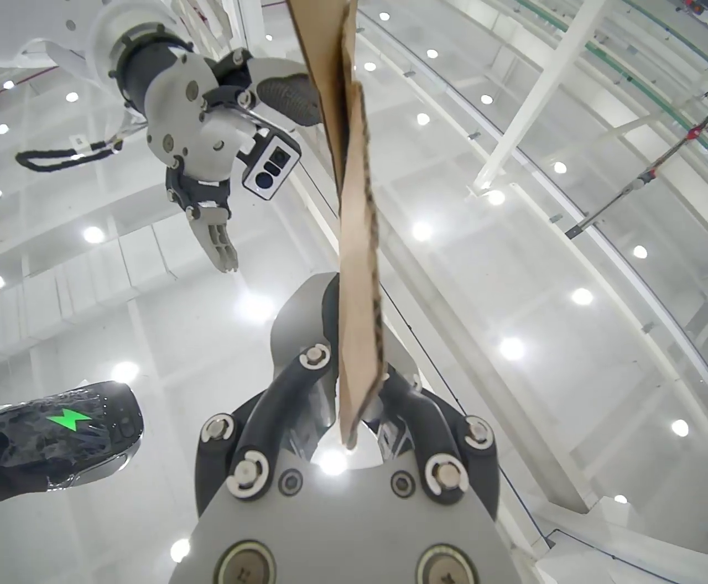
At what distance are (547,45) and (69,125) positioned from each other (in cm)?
786.0

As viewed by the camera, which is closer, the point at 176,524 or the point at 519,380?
the point at 176,524

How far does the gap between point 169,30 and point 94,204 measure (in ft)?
19.746

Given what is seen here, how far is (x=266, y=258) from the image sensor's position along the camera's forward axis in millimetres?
4652

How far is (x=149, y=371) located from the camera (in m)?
3.720

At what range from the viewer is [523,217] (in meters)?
3.762

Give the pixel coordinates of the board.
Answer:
(358, 220)

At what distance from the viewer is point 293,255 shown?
4.562 m

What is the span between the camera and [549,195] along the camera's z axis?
3.645 m

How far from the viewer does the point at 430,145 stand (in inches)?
169.94

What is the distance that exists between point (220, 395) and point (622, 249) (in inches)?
227.99

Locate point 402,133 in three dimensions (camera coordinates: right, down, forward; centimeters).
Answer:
(100.3, -286.1, 447.1)

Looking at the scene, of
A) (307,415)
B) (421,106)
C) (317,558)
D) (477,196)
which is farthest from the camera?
(421,106)

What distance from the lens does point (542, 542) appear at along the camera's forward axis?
8.901ft

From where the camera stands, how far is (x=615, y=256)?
3327 mm

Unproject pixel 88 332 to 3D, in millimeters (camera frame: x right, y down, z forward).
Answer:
(-4147, 539, 4048)

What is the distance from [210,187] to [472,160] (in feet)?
16.156
